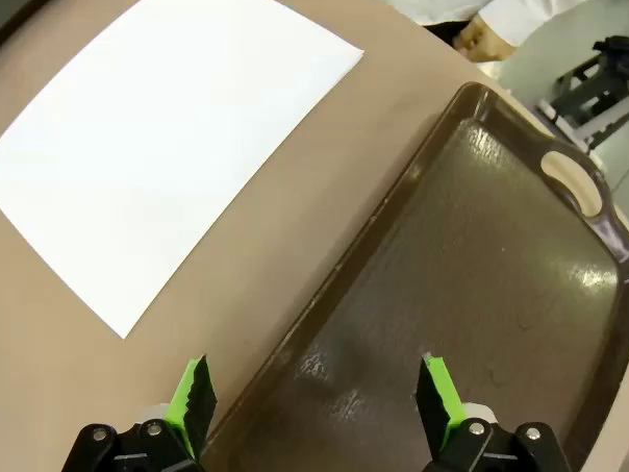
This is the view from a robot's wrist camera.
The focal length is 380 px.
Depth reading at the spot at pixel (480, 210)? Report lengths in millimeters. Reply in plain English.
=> The z-distance from the camera to the spot at pixel (480, 210) is 279 millimeters.
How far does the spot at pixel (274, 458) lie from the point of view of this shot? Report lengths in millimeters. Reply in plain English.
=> From the viewpoint of this photo, the spot at pixel (274, 458) is 218 millimeters away.
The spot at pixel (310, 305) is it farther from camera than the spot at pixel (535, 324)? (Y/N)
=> N
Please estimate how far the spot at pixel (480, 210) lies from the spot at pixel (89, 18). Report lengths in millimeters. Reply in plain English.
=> The straight-line distance between the spot at pixel (480, 210) and the spot at pixel (89, 18) is 401 millimeters.
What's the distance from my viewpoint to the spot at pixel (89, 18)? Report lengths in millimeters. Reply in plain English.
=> From the lens, the spot at pixel (89, 18) is about 276 millimeters away.
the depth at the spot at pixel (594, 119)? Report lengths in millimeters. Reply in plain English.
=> From the lens, the spot at pixel (594, 119) is about 1425 millimeters away.
